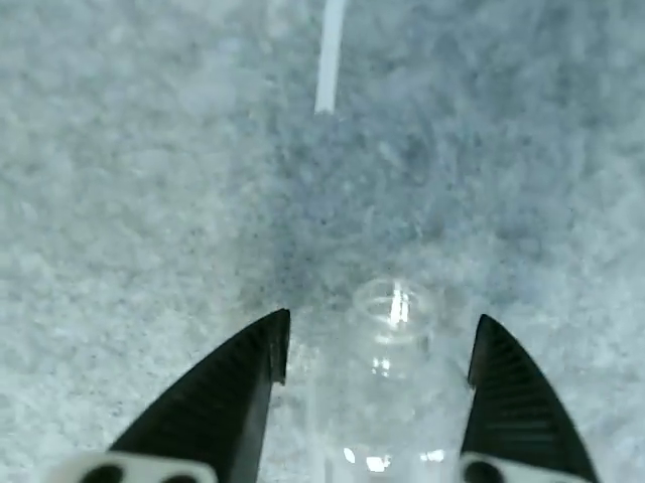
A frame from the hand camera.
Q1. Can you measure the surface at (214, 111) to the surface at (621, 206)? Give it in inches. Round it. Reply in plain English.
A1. Going straight from the surface at (214, 111) to the surface at (621, 206) covers 4 inches.

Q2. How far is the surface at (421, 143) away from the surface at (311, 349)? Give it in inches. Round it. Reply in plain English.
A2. A string stretched from the surface at (421, 143) to the surface at (311, 349) would measure 3 inches.

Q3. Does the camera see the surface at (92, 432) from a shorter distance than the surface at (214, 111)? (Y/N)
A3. N

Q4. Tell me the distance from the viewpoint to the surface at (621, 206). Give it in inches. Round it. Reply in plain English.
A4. The surface at (621, 206) is at a depth of 4 inches.

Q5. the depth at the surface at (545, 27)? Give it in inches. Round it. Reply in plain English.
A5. The distance between the lens and the surface at (545, 27) is 4 inches.

